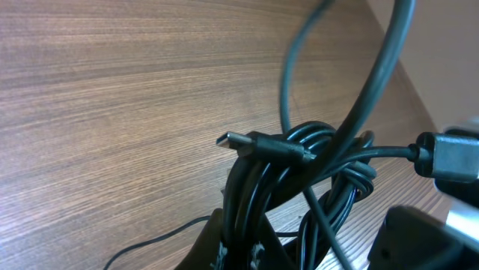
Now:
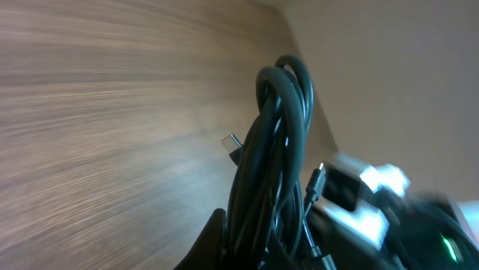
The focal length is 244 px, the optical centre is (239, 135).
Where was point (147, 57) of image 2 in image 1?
[194, 45]
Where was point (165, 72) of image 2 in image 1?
[212, 58]
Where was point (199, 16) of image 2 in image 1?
out of view
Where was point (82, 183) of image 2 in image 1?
[129, 166]
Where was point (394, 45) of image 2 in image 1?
out of view
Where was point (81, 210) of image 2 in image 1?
[128, 191]
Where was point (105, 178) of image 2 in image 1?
[150, 162]
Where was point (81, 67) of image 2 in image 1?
[130, 60]
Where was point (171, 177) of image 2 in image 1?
[217, 163]
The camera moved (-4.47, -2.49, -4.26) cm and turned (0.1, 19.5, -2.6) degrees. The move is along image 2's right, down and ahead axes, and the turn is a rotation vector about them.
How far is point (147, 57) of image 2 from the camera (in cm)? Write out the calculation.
Same point in image 1: (194, 45)
Lens distortion: small
Without the rotation = (194, 45) rotated by (-0.1, -19.5, 2.6) degrees = (104, 29)
Shift in x = 104 - 147 = -43 px
Pixels from centre = 104 - 239 = -135 px
Depth = (focal length * move right - pixels from centre * move ahead) / shift = (244 * (-4.47) - (-135) * (-4.26)) / (-43) = (-1090.68 - 575.1) / (-43) = -1665.78 / (-43) = 38.7 cm
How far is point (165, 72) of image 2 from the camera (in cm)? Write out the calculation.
Same point in image 1: (212, 58)
Lens distortion: small
Without the rotation = (212, 58) rotated by (-0.1, -19.5, 2.6) degrees = (125, 47)
Shift in x = 125 - 165 = -40 px
Pixels from centre = 125 - 239 = -114 px
Depth = (focal length * move right - pixels from centre * move ahead) / shift = (244 * (-4.47) - (-114) * (-4.26)) / (-40) = (-1090.68 - 485.64) / (-40) = -1576.32 / (-40) = 39.4 cm
